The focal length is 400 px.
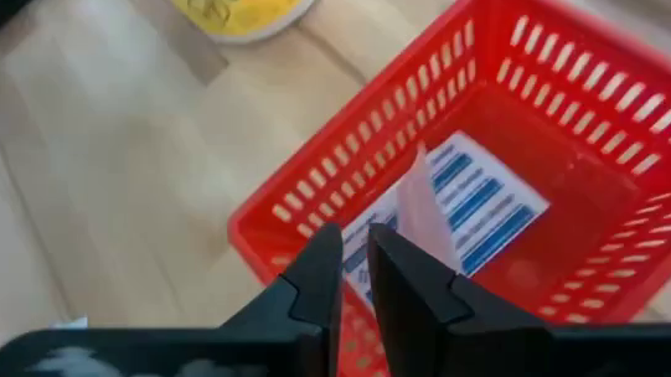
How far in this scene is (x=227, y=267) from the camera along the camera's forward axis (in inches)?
8.33

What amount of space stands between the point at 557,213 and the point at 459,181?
0.043 metres

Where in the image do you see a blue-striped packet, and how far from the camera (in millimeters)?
(474, 197), 186 millimeters

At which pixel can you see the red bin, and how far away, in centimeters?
(512, 117), 19.6 centimeters

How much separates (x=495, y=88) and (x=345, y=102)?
7.7 centimetres

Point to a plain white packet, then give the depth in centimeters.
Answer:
(418, 197), 19.3 centimeters

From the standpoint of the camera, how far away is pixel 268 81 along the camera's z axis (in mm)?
242

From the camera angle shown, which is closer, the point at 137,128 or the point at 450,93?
the point at 450,93

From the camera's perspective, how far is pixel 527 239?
6.98 inches

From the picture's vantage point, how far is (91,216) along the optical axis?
244 millimetres

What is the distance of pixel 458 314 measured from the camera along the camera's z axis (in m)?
0.065

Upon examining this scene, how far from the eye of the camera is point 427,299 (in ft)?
0.234

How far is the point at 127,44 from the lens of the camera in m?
0.284

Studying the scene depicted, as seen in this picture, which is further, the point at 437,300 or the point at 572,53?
the point at 572,53

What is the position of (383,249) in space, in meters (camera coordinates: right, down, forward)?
(0.011, 0.014, 0.095)

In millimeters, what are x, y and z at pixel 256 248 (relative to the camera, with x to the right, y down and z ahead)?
(-30, 23, 154)

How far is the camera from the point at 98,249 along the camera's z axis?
235 millimetres

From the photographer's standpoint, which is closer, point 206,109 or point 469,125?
point 469,125

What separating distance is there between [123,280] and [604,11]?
292 mm

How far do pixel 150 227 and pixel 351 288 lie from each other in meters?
0.124
